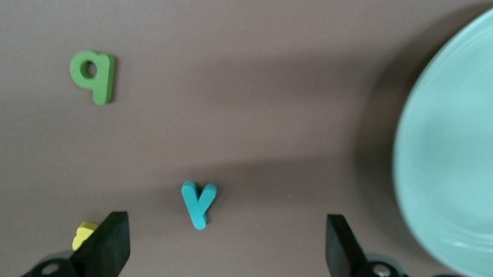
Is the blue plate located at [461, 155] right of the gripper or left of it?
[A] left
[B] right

B

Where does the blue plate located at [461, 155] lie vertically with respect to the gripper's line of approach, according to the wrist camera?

0.014 metres up.

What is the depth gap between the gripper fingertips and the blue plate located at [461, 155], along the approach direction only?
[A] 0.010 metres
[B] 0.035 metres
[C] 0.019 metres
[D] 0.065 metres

D

